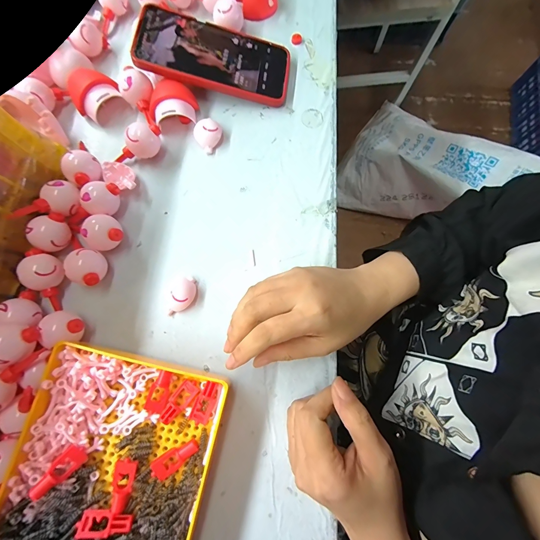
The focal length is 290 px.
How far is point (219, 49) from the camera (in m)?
0.316
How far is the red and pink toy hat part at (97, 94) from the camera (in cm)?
32.2
